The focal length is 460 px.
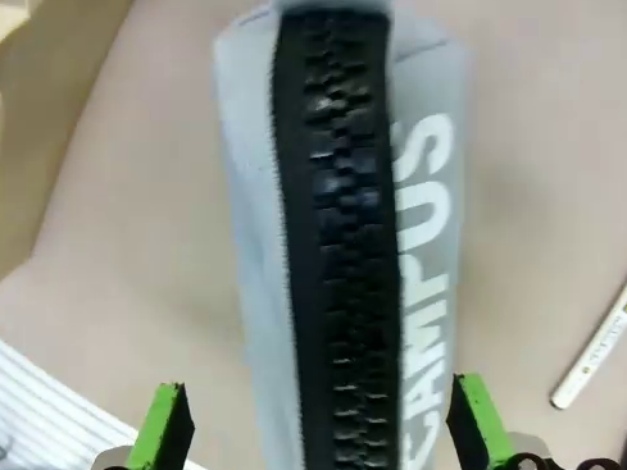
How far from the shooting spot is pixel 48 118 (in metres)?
0.149

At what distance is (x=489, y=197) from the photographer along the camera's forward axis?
0.587 feet

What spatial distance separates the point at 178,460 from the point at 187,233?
4.11 inches

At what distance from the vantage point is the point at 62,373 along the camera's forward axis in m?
0.233

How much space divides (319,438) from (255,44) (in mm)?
98

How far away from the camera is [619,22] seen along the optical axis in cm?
14.7

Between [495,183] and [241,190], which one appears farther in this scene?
[495,183]

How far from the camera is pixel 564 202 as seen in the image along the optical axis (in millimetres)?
176

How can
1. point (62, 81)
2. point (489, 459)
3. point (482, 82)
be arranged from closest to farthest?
point (489, 459) → point (62, 81) → point (482, 82)

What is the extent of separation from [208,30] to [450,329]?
159 mm

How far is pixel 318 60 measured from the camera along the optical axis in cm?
9.7

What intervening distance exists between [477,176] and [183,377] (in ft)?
0.556

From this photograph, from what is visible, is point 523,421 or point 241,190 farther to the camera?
point 523,421

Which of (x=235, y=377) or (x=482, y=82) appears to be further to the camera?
(x=235, y=377)

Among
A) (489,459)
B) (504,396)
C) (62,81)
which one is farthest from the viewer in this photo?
(504,396)

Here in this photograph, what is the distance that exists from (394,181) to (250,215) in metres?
0.034

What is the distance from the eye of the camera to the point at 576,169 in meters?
0.171

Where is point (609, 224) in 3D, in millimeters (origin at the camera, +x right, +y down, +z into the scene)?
(131, -7, 177)

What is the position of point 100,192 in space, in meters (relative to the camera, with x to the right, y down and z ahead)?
(-0.093, -0.020, 0.190)

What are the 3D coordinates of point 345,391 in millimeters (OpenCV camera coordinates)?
(8, 37, 107)

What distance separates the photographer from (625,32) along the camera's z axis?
0.487 feet

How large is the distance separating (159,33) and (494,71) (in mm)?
129

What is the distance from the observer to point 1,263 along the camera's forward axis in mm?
173
